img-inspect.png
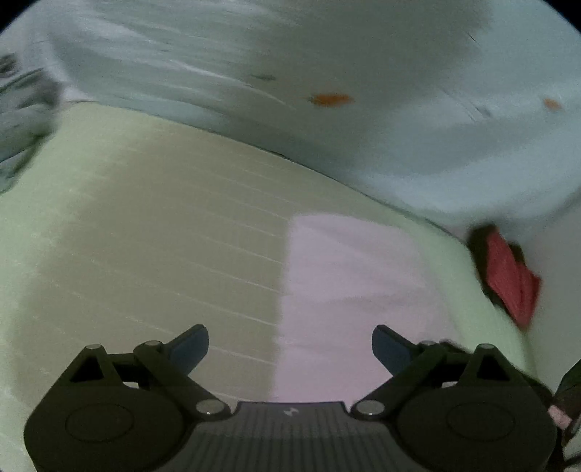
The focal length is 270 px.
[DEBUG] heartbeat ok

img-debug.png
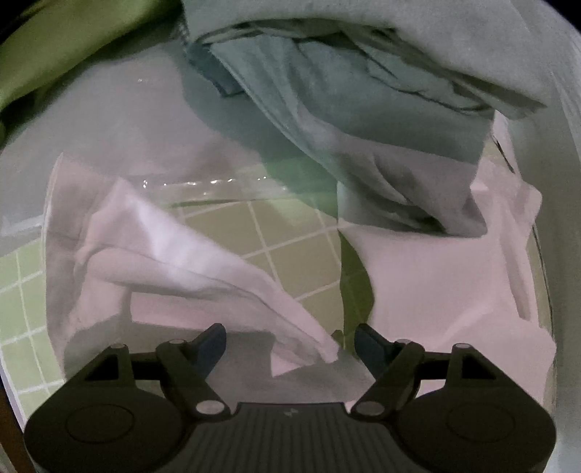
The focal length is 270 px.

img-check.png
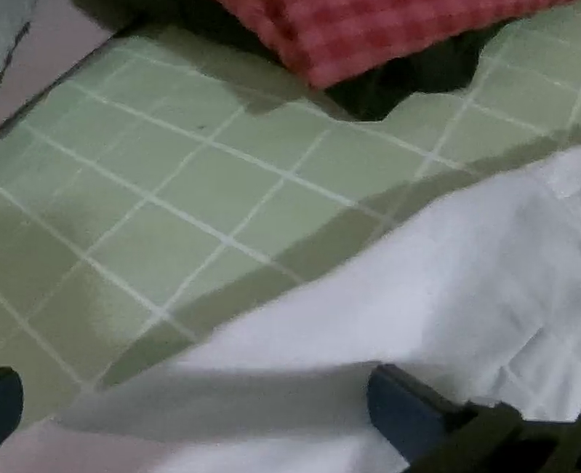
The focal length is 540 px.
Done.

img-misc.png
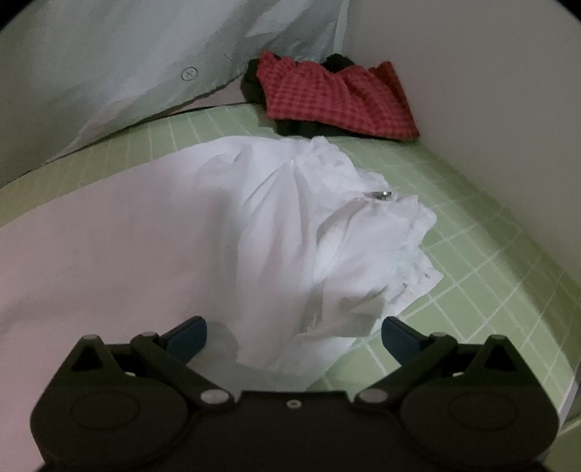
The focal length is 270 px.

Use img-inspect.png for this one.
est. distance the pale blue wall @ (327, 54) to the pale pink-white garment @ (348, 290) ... 377 mm
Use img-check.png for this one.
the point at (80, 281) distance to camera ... 207 mm
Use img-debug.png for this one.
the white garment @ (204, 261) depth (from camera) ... 137 mm
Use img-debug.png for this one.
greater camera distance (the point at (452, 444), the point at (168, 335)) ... the point at (168, 335)
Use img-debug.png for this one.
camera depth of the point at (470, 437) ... 41 mm
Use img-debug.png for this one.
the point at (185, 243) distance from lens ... 136 mm
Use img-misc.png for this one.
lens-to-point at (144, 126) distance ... 399 mm
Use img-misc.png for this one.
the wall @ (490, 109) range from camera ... 283 mm
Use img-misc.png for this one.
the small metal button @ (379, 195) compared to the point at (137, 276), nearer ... the point at (137, 276)
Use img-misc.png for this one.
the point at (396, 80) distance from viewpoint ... 411 mm
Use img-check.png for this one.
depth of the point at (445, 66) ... 230 mm
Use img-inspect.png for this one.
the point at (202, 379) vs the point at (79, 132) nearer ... the point at (202, 379)
